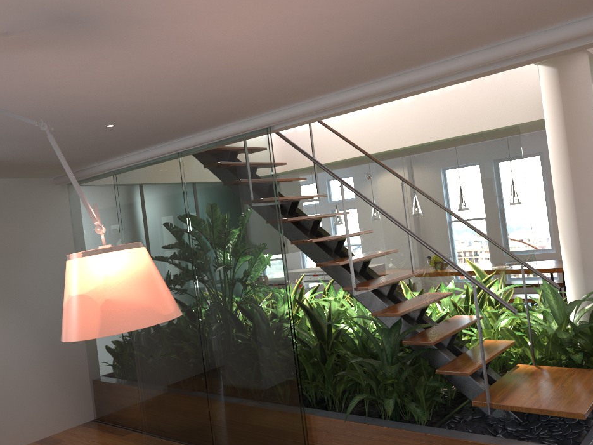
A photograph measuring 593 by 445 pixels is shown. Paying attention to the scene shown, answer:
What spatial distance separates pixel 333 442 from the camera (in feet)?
11.8

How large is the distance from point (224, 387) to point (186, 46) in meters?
2.75

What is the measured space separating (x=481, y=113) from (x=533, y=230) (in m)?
5.16

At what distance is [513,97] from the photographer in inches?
193

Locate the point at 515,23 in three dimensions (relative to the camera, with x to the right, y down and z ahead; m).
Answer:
(0.91, -0.82, 2.33)

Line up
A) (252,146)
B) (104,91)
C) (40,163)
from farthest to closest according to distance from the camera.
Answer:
(40,163), (252,146), (104,91)

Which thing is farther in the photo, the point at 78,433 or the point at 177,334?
the point at 78,433

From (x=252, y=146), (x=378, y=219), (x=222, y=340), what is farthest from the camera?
(x=378, y=219)

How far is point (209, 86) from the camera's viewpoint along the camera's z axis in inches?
107

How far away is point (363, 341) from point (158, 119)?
2.10 metres

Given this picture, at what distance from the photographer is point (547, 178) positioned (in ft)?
30.5

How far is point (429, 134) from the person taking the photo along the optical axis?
214 inches

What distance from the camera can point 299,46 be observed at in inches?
89.6

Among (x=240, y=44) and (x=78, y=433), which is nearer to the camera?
(x=240, y=44)

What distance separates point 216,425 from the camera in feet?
13.8

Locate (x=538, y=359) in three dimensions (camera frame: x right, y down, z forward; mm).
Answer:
(1641, 930, 3838)

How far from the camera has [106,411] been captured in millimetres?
5270

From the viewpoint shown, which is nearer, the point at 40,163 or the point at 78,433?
the point at 40,163

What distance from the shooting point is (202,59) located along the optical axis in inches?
90.0

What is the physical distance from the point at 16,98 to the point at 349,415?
8.70 ft

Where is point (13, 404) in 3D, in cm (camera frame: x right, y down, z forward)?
(-246, 158, 487)

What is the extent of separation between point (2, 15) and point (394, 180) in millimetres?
4657

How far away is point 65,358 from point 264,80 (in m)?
3.77
